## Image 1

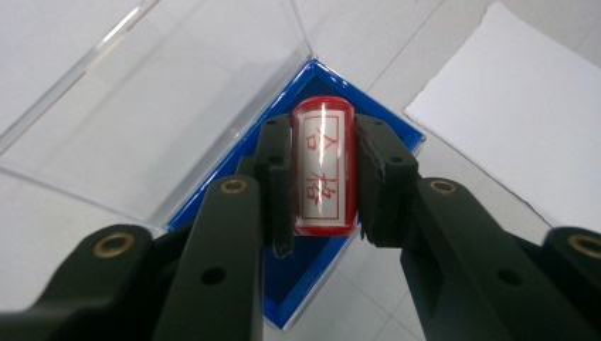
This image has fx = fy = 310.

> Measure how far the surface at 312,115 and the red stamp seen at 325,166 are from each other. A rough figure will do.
2 cm.
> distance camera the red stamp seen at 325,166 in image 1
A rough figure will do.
10 cm.
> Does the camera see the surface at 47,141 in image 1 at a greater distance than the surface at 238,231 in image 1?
Yes.
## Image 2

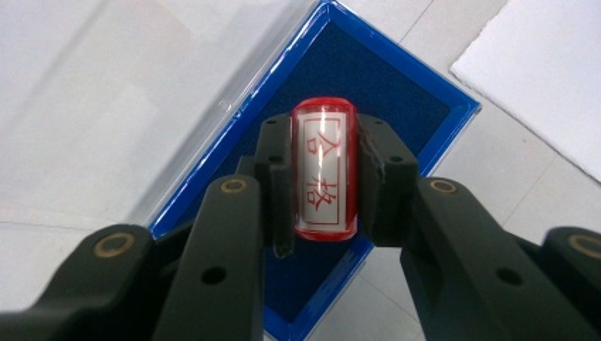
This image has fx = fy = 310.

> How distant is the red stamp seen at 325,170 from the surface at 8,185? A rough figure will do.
16 cm.
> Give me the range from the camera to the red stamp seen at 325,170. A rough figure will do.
10 cm.
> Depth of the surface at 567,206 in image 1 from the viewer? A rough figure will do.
18 cm.
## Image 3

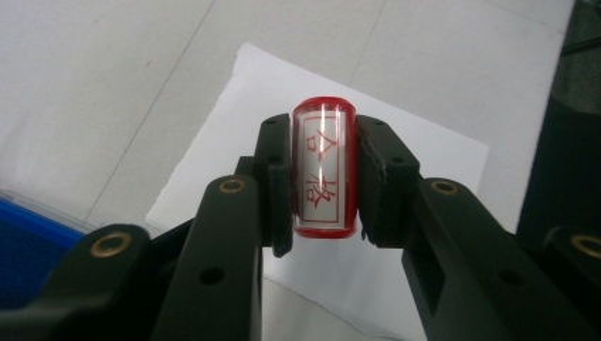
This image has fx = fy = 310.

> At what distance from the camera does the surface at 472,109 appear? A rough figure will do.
17 cm.
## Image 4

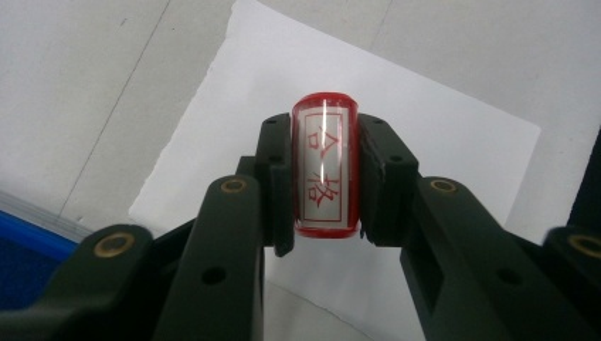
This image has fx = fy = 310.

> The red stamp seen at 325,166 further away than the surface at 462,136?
No.
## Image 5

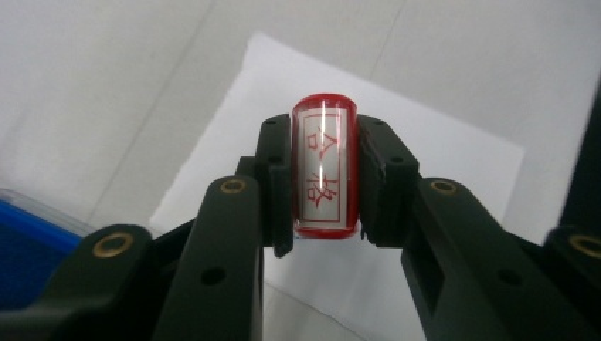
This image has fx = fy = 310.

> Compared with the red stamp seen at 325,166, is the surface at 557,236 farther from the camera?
No.
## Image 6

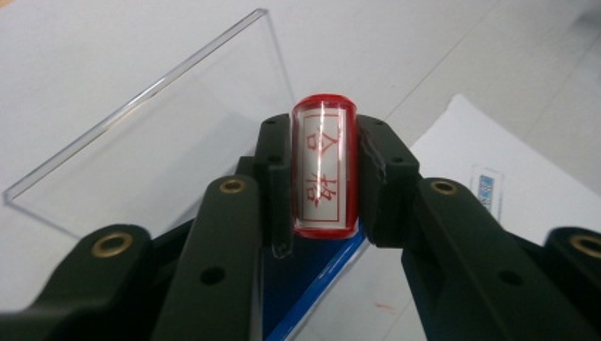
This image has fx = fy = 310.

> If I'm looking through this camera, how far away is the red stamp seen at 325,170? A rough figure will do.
10 cm.
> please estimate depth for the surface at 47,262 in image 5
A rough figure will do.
12 cm.
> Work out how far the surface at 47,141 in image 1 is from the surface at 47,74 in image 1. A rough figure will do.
5 cm.
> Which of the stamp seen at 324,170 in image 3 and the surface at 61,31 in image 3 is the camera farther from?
The surface at 61,31 in image 3.
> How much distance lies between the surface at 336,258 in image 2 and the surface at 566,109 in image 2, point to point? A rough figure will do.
13 cm.
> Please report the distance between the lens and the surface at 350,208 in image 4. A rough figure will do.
10 cm.
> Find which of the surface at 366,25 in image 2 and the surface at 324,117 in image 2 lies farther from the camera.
The surface at 366,25 in image 2.
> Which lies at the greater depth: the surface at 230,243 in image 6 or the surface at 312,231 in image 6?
The surface at 312,231 in image 6.
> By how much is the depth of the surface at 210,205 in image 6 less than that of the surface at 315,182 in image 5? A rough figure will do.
3 cm.
